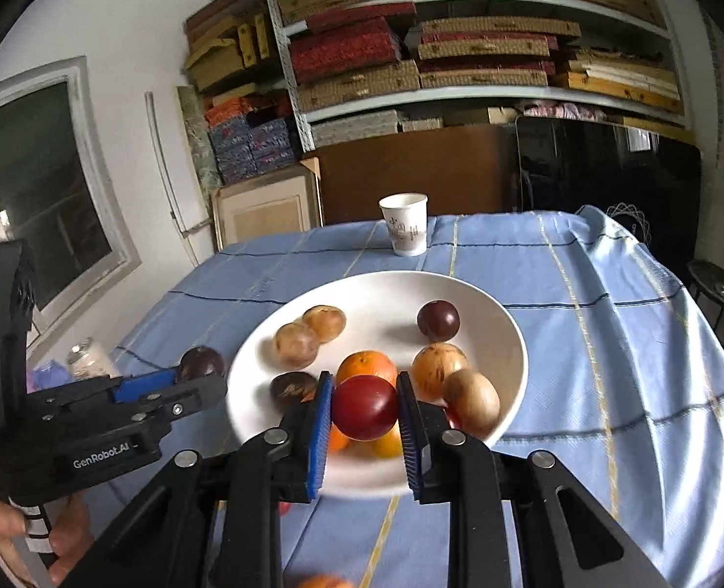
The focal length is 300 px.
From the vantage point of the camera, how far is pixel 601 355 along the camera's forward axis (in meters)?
0.214

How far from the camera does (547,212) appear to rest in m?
0.483

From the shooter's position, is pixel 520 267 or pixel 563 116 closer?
pixel 520 267

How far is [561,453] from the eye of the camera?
0.515 ft

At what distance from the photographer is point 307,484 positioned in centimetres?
6.6

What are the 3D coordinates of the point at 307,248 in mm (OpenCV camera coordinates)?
(-105, -89, 572)

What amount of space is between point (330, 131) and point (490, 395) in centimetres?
135.3

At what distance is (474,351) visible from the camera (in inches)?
10.04

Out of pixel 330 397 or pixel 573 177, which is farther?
pixel 573 177

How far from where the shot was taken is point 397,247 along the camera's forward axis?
1.523 ft

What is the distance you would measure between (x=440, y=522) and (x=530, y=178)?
3.817 feet

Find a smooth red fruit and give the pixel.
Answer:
(365, 407)

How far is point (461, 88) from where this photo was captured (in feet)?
3.120

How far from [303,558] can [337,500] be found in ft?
0.166

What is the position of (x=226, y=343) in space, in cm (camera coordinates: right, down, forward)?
(-17.6, 6.3, 35.9)

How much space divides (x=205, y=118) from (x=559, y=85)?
179.3 cm

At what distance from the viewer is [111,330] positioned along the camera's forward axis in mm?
981

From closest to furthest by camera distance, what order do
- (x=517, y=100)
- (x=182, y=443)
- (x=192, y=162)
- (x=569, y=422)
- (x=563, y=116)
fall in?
(x=569, y=422) < (x=182, y=443) < (x=563, y=116) < (x=517, y=100) < (x=192, y=162)
